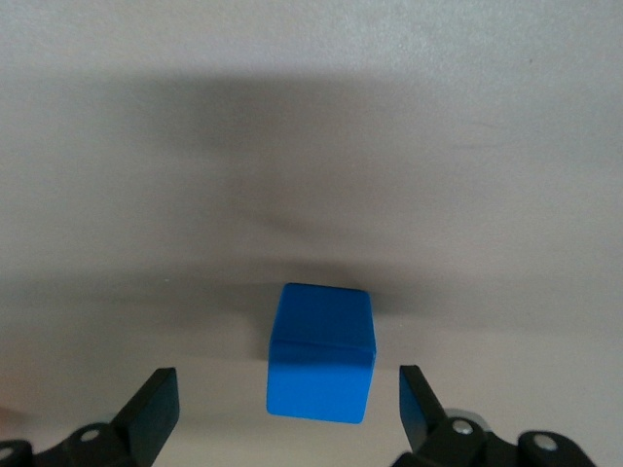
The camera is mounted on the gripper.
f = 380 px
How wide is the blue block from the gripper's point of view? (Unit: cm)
4.6 centimeters
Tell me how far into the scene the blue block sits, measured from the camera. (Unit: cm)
16.6 centimeters
